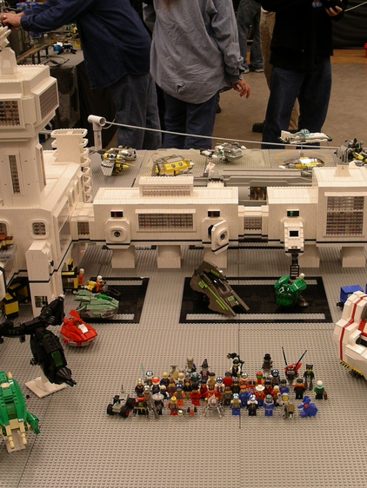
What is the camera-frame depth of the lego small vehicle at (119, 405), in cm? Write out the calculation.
Edge pixels: (106, 406), (134, 405)
True size across the view ≈ 5.3 cm
Size in the image = √((134 - 106)² + (406 - 405)²) = 28 px
Focal length ≈ 740 px
Depth = focal length · true size / size in the image = 740 · 5.3 / 28 = 140.1 cm
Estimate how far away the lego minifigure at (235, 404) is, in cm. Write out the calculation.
Edge pixels: (236, 393), (235, 415)
True size across the view ≈ 4.4 cm
Size in the image = √((236 - 235)² + (415 - 393)²) = 22 px
Depth = focal length · true size / size in the image = 740 · 4.4 / 22 = 148.0 cm
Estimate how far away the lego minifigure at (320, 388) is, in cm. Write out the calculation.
Edge pixels: (318, 380), (321, 399)
True size across the view ≈ 4.0 cm
Size in the image = √((321 - 318)² + (399 - 380)²) = 19 px
Depth = focal length · true size / size in the image = 740 · 4.0 / 19 = 155.8 cm
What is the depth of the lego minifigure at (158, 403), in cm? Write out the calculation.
Edge pixels: (156, 392), (162, 414)
True size across the view ≈ 4.4 cm
Size in the image = √((162 - 156)² + (414 - 392)²) = 23 px
Depth = focal length · true size / size in the image = 740 · 4.4 / 23 = 141.6 cm
